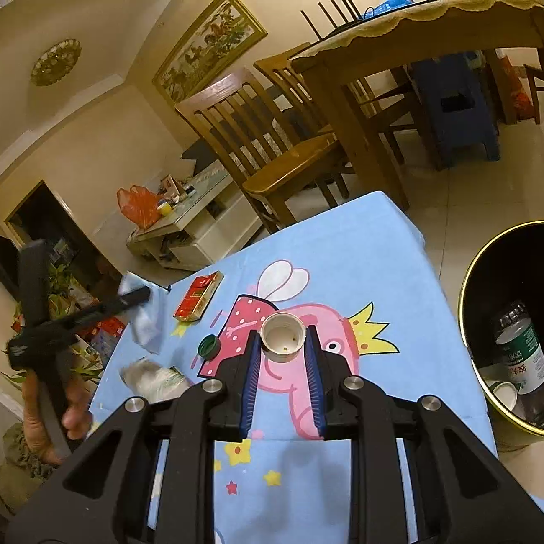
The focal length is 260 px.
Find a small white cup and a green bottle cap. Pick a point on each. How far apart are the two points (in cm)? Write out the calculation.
Small white cup: at (282, 337), depth ≈ 12.5 cm
Green bottle cap: at (209, 347), depth ≈ 29.3 cm
Offset in the image plane ≈ 10.6 cm
Depth offset = 29.3 - 12.5 = 16.8 cm
Distance = √(offset in the image plane² + depth offset²) = √(10.6² + 16.8²) = 19.9 cm
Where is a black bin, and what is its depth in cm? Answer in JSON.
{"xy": [470, 268], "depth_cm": 21.4}
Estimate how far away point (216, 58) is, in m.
1.99
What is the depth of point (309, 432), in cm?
16.8
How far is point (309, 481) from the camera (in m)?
0.14
